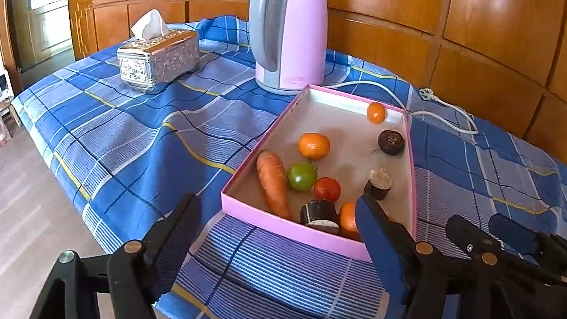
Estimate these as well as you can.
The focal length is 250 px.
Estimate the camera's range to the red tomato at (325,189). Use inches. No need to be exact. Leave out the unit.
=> 10
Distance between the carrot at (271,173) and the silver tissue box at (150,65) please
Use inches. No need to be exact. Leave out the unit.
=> 13
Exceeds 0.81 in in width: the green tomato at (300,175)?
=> yep
